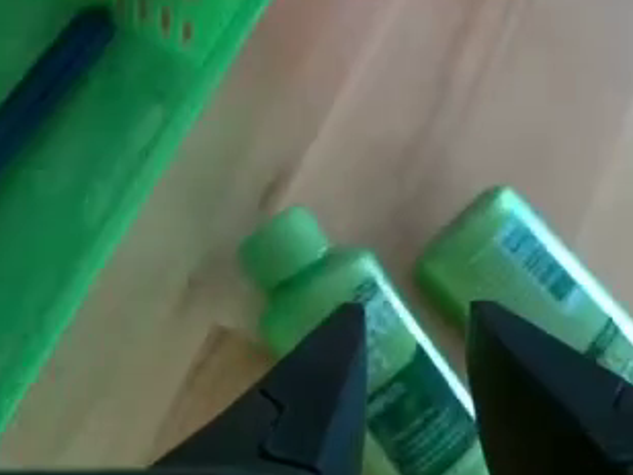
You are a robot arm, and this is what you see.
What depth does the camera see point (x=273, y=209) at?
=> 20.3cm
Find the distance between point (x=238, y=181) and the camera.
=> 20.3cm
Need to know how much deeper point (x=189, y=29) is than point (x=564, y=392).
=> 11.2cm
